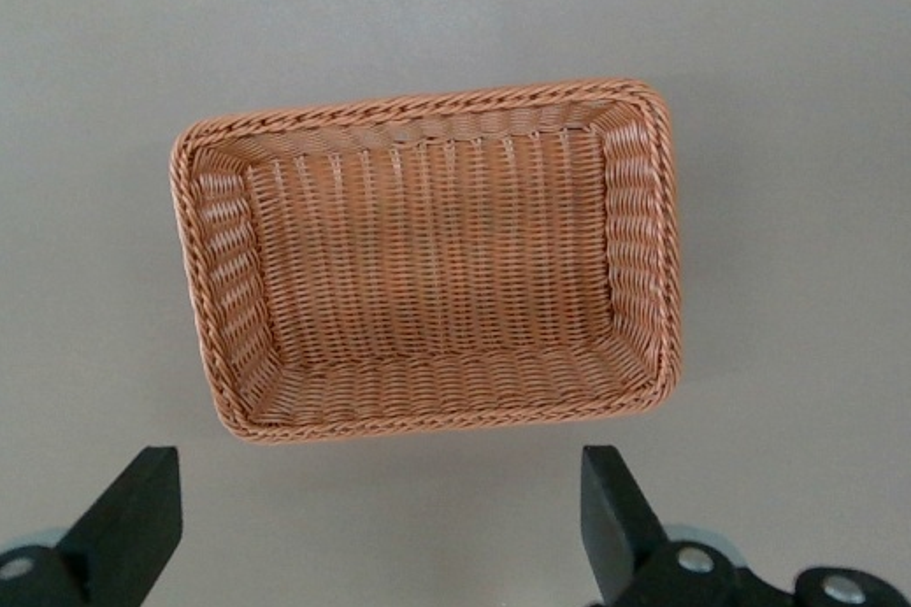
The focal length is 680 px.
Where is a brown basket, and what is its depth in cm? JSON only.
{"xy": [422, 109], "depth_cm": 45.8}
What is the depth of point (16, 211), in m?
0.534
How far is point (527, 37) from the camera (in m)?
0.503
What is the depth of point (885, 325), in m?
0.539
